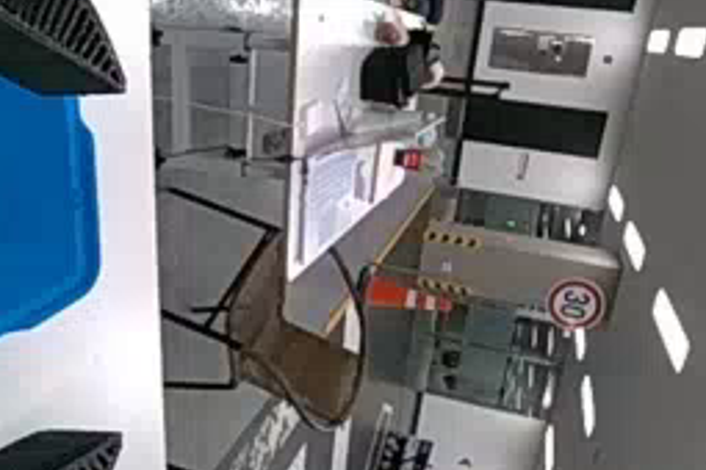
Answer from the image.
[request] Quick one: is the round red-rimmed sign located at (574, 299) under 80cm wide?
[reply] yep
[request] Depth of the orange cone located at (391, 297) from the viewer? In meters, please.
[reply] That's 5.13m.
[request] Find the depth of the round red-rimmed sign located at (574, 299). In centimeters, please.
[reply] Roughly 484cm from the viewpoint.
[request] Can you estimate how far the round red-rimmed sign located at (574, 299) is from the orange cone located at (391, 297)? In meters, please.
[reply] That's roughly 1.48m.
